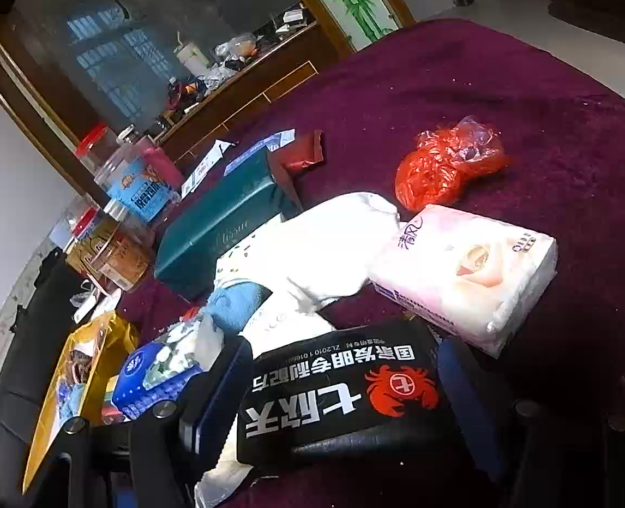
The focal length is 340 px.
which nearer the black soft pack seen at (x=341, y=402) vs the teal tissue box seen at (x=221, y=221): The black soft pack
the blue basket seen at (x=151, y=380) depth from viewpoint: 0.17 m
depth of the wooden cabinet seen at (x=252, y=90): 1.11 m
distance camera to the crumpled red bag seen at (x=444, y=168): 0.17 m
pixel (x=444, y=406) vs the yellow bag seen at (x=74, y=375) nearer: Pixel (x=444, y=406)
